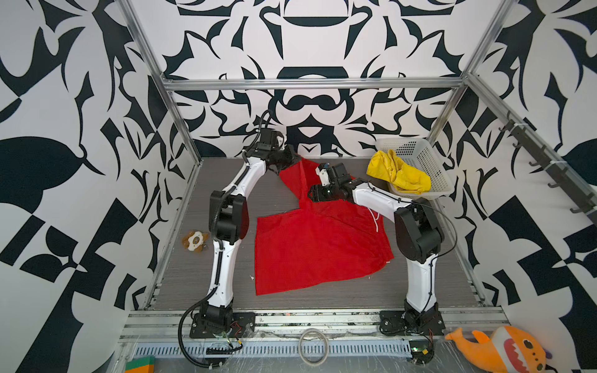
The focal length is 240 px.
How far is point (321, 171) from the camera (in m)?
0.911
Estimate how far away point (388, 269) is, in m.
0.883
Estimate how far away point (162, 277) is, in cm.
86.7
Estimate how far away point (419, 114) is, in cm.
109.4
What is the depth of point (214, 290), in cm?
63.9
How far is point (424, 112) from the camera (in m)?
1.082
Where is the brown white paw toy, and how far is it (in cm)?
(195, 241), 90.5 cm
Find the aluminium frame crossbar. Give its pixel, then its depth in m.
(431, 81), 1.130 m
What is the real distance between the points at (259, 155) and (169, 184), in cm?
50.7
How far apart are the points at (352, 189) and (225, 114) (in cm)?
71.1
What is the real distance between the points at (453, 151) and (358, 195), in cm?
63.6
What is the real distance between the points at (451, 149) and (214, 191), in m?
1.020
